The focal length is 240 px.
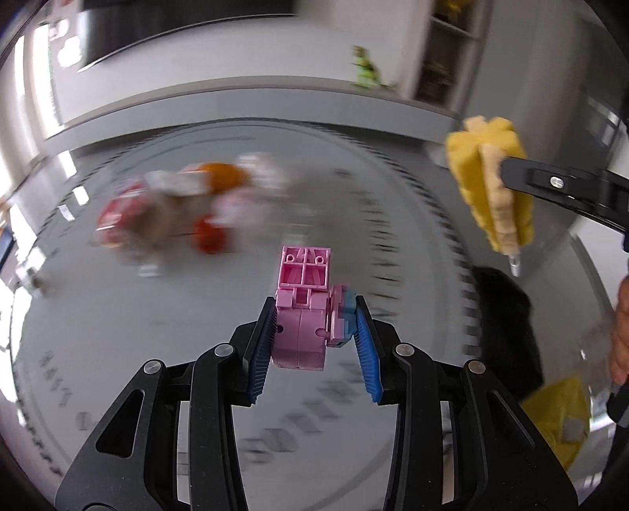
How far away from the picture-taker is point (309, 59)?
3.677 ft

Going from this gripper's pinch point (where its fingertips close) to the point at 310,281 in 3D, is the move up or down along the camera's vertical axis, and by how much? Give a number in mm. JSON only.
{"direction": "up", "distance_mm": 21}

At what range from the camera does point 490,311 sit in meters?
0.52

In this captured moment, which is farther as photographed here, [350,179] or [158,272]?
[350,179]

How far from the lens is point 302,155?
42.8 cm

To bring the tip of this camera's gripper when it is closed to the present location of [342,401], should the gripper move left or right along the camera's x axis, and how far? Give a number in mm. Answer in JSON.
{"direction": "right", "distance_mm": 23}

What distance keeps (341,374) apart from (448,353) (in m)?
0.12

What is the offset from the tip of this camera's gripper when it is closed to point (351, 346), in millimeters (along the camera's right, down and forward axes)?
(34, 55, 85)

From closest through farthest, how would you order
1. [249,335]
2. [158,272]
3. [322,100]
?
[249,335], [158,272], [322,100]

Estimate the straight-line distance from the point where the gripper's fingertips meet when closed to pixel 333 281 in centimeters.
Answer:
13.1

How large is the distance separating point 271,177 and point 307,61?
1.34 meters

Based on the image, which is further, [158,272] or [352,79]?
[352,79]

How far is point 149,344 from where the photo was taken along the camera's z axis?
18.9 centimetres

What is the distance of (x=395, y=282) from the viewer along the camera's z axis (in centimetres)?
26.8

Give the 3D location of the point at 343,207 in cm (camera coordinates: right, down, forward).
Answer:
(3.8, -6.3, 34.1)

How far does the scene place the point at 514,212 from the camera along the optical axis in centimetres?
12.3

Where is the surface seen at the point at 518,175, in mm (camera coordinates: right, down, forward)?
(109, -41, 92)

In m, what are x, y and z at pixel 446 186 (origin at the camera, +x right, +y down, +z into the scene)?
(0.757, -0.382, 1.238)

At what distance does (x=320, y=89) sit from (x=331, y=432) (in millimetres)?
1321

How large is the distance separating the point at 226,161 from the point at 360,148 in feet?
0.88

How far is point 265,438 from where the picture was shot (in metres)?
0.15

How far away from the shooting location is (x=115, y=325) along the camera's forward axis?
192 mm

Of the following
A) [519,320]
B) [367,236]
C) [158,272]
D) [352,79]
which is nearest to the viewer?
[158,272]

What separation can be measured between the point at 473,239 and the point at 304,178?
38.24 inches

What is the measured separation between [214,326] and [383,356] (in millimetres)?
190

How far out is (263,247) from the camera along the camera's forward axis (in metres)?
0.28

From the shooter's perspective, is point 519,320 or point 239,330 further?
point 519,320
